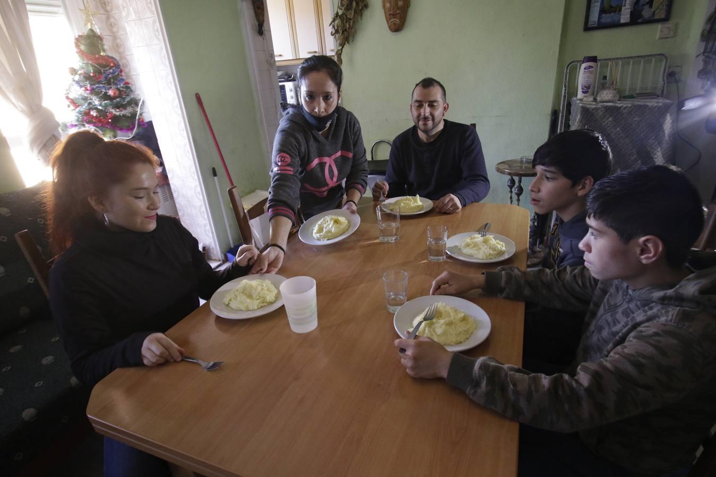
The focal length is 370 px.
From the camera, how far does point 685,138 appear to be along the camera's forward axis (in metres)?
3.18

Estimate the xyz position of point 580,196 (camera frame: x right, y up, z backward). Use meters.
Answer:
(0.85, 0.16, -1.42)

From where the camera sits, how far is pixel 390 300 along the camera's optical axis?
112 cm

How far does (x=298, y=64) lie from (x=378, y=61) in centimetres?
133

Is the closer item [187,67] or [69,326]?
[69,326]

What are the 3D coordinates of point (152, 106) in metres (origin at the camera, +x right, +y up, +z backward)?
(-1.77, 1.14, -3.19)

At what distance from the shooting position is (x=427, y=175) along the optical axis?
2.45m

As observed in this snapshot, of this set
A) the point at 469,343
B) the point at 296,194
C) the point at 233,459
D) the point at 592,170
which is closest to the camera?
the point at 233,459

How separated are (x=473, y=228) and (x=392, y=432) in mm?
1118

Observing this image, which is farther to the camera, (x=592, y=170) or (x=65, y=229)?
(x=592, y=170)

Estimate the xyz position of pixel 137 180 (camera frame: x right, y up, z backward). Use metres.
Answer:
(-0.70, 0.19, -1.18)

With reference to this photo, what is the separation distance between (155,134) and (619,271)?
366 cm

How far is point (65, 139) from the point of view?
45.4 inches

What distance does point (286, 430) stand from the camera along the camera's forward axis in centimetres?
75

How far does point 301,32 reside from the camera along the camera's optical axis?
4.39m

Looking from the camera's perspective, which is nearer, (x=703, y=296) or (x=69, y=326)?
(x=703, y=296)

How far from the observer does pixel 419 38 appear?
11.8 ft

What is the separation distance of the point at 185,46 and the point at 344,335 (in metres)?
3.09

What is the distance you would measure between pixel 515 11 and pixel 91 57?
11.5 ft

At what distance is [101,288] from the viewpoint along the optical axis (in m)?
1.14

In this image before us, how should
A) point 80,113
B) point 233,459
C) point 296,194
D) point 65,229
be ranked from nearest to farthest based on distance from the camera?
point 233,459 → point 65,229 → point 296,194 → point 80,113

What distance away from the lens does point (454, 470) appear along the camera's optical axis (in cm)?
66

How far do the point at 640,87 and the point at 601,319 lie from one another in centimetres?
320
